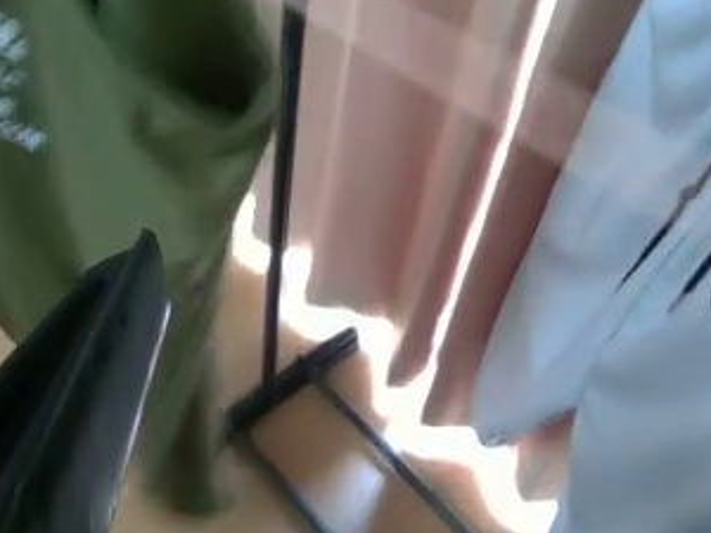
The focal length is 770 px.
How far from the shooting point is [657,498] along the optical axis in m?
0.422

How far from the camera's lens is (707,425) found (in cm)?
38.4

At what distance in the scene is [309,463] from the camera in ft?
3.847

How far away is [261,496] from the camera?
114.0 centimetres

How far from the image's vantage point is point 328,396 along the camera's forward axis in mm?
1240

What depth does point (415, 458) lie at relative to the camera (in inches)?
46.41

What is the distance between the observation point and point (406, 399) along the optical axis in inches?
48.58

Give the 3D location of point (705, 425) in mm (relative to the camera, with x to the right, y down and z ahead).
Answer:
(180, 82, 386)

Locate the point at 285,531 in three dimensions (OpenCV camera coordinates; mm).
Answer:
(-100, 386, 1110)

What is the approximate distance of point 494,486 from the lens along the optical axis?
1.153m

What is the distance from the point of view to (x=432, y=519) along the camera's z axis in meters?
1.128
